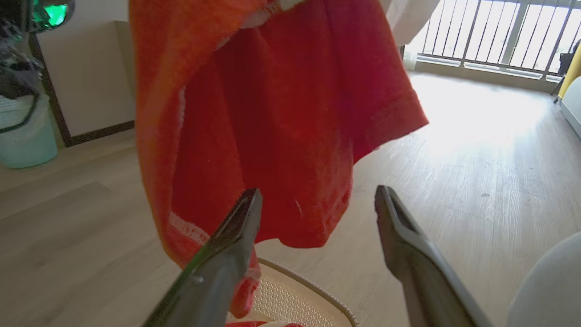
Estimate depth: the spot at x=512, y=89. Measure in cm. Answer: 261.7
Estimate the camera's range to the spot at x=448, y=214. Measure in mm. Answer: 928
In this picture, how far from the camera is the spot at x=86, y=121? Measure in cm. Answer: 144.1
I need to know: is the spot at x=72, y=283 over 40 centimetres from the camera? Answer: Yes
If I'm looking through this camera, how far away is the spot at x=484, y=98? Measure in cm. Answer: 226.8
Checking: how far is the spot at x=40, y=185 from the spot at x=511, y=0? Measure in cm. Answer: 404.4
